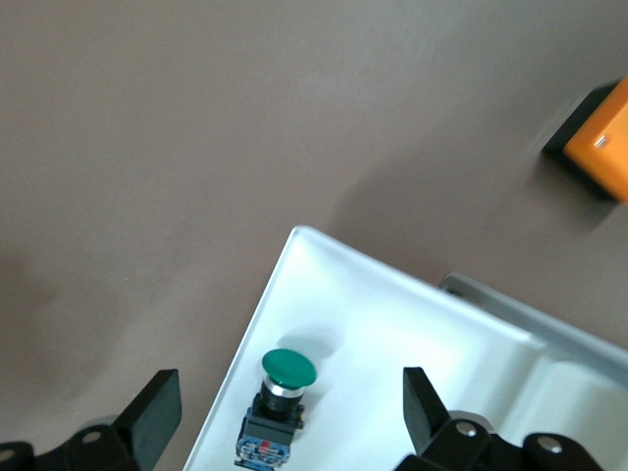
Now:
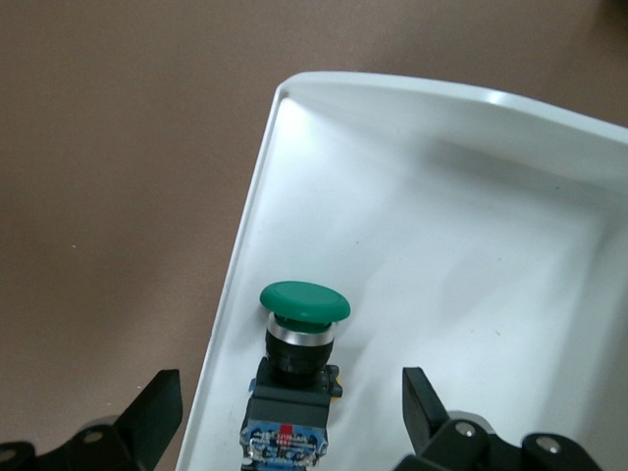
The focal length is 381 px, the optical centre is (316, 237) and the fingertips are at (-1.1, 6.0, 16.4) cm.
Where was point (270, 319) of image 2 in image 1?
[265, 375]
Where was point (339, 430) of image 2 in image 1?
[299, 446]
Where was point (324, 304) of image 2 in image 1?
[300, 372]
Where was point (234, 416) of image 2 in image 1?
[231, 426]
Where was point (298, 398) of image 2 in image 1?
[275, 426]
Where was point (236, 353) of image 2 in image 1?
[240, 387]
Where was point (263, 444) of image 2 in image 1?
[250, 450]
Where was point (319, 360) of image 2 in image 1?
[292, 405]
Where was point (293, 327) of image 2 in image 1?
[279, 384]
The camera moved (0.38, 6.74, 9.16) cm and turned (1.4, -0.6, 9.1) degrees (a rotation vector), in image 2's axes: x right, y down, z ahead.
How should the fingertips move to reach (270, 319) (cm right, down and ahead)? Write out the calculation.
Match in image 1: (265, 375)
Lens distortion: small
Without the rotation = (265, 375) rotated by (-1.4, 0.6, -9.1) degrees = (292, 392)
Parallax in y = 392 - 319 = 73 px
Pixels from centre = 392 - 237 = 155 px
Depth = (focal length * move down - pixels from centre * move ahead) / parallax = (381 * 6.74 - 155 * 9.16) / 73 = (2567.94 - 1419.8) / 73 = 1148.14 / 73 = 15.7 cm
Right of the camera = (x - centre x) * depth / focal length = (270 - 316) * 15.7 / 381 = -1.9 cm
Down from the camera = (y - centre y) * depth / focal length = (319 - 237) * 15.7 / 381 = 3.4 cm
Offset = (right, down, depth) - fingertips = (-1.9, 3.4, 15.7) - (-1.1, 6.0, 16.4) = (-0.8, -2.6, -0.7) cm
Would the fingertips close on that exact spot? no
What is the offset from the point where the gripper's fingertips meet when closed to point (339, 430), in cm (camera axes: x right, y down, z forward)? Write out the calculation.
Match in image 1: (299, 446)
Lens distortion: small
Without the rotation = (299, 446) rotated by (-1.4, 0.6, -9.1) degrees = (337, 458)
Parallax in y = 458 - 430 = 28 px
Pixels from centre = 458 - 237 = 221 px
Depth = (focal length * move down - pixels from centre * move ahead) / parallax = (381 * 6.74 - 221 * 9.16) / 28 = (2567.94 - 2024.36) / 28 = 543.58 / 28 = 19.4 cm
Right of the camera = (x - centre x) * depth / focal length = (339 - 316) * 19.4 / 381 = 1.2 cm
Down from the camera = (y - centre y) * depth / focal length = (430 - 237) * 19.4 / 381 = 9.8 cm
Offset = (right, down, depth) - fingertips = (1.2, 9.8, 19.4) - (-1.1, 6.0, 16.4) = (2.3, 3.8, 3.0) cm
Would the fingertips close on that exact spot? no
